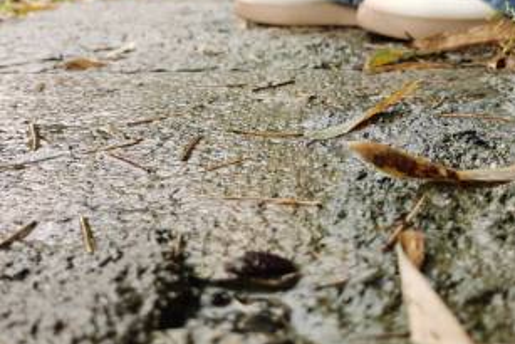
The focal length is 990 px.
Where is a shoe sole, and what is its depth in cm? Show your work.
Pixel: (415, 24)
Edge pixels: (358, 22), (495, 17)
Size in the image = √((495 - 358)² + (22 - 17)²) = 137 px
Actual size ≈ 17.3 cm
Depth = focal length · actual size / size in the image = 990 · 17.3 / 137 = 125.0 cm
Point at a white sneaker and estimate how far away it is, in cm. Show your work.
Pixel: (423, 9)
Edge pixels: (358, 14), (494, 9)
Size in the image = √((494 - 358)² + (14 - 9)²) = 136 px
Actual size ≈ 16.9 cm
Depth = focal length · actual size / size in the image = 990 · 16.9 / 136 = 123.0 cm
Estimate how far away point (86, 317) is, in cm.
69.1
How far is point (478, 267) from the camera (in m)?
0.728
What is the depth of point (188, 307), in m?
0.708
